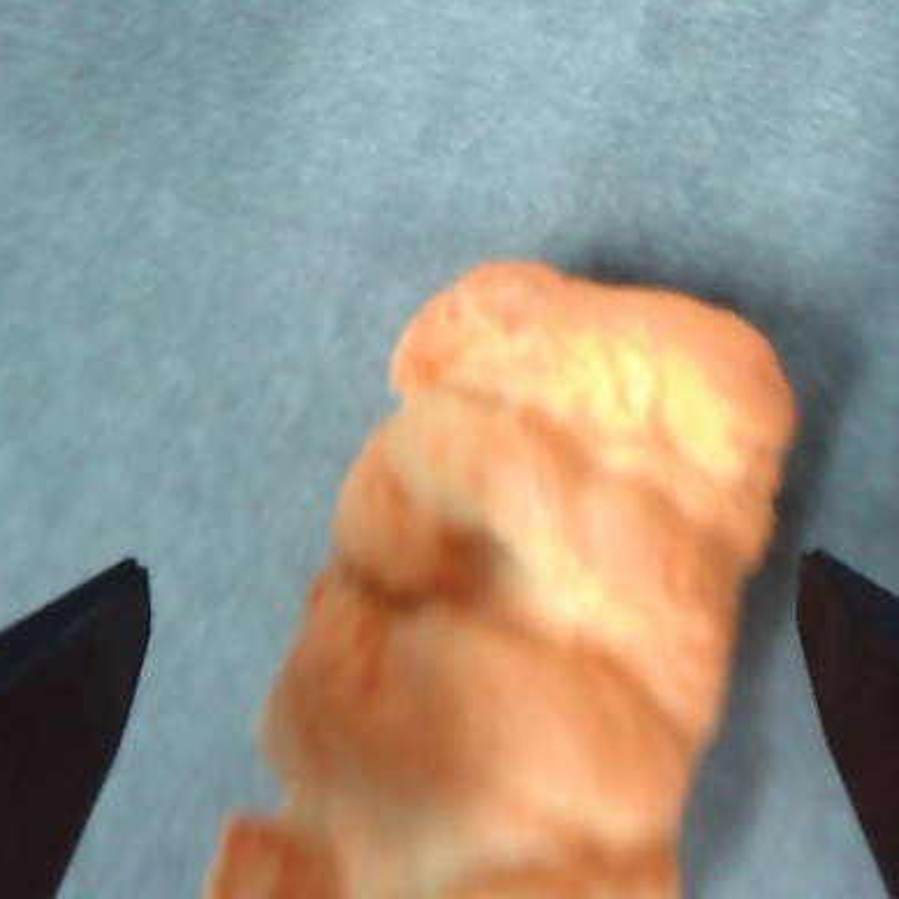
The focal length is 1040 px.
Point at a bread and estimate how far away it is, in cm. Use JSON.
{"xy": [545, 575], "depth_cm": 12.8}
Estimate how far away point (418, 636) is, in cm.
13.1
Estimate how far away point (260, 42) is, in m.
0.198
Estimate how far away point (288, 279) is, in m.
0.186
